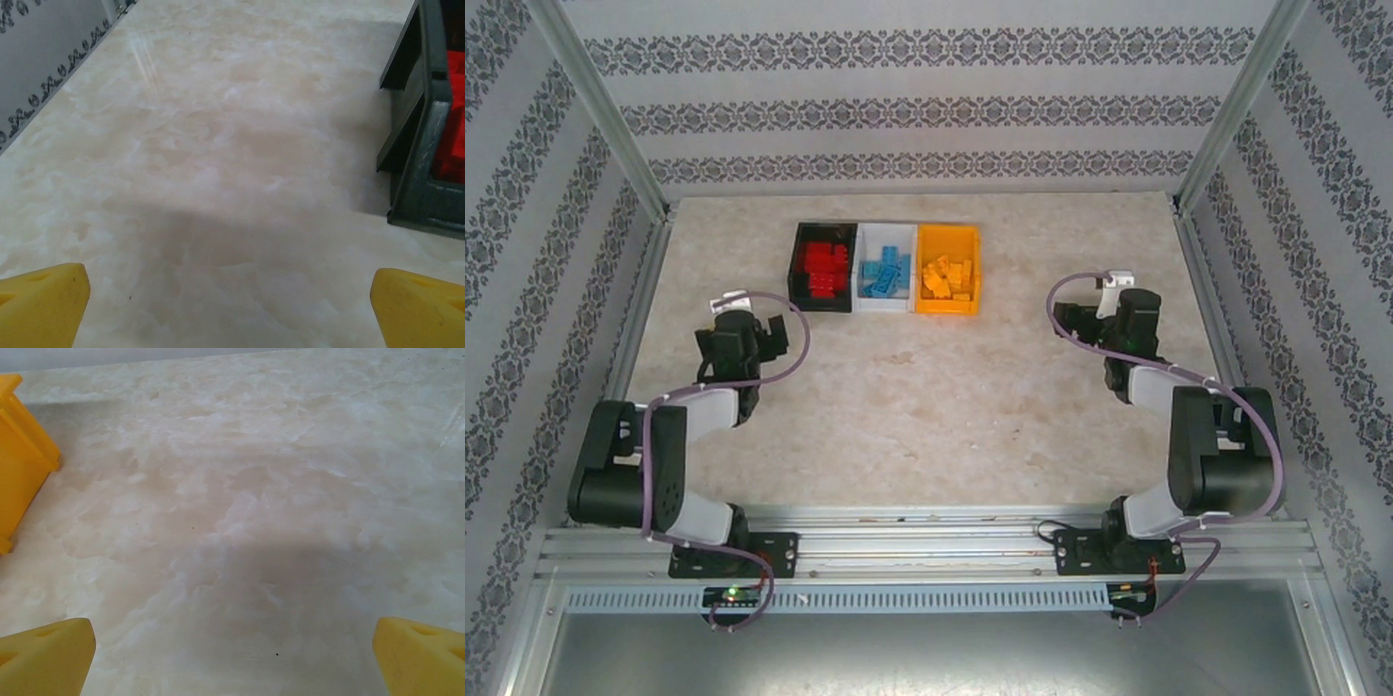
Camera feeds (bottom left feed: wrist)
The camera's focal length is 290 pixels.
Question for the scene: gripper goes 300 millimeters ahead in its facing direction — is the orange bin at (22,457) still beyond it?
no
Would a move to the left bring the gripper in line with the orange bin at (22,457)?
yes
